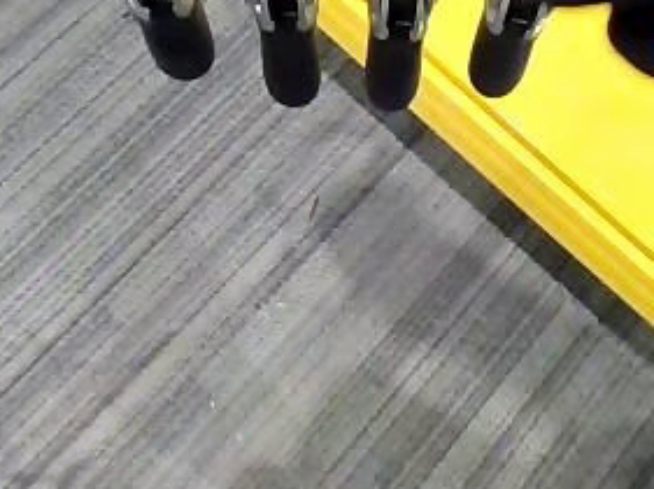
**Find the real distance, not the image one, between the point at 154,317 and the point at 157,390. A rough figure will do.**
6 centimetres.

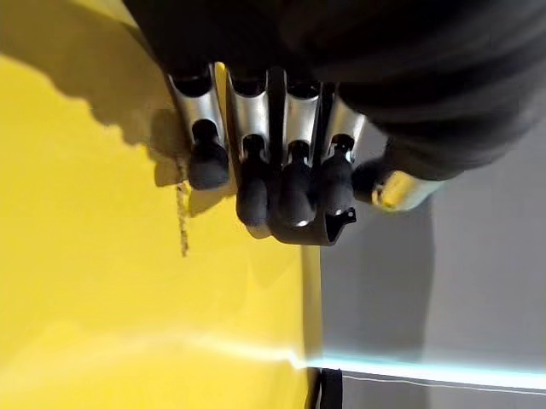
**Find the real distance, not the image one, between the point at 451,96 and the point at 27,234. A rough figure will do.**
12 centimetres.

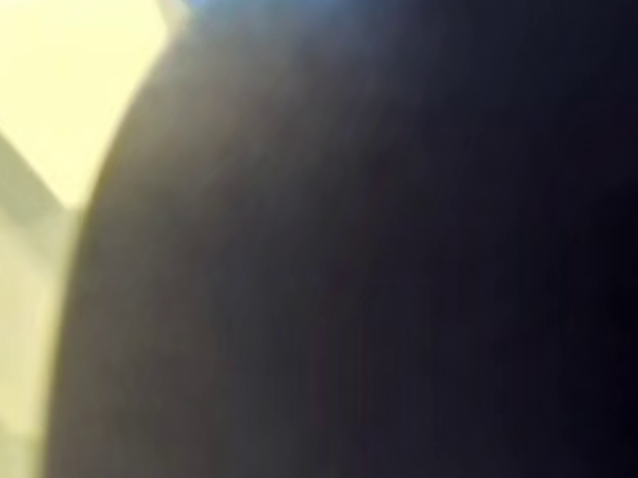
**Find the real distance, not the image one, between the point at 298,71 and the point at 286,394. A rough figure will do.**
4 centimetres.

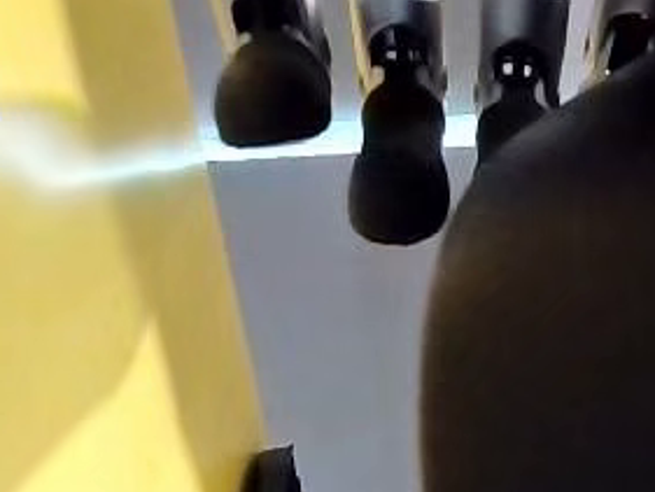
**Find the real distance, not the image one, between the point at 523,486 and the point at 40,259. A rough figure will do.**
24 centimetres.

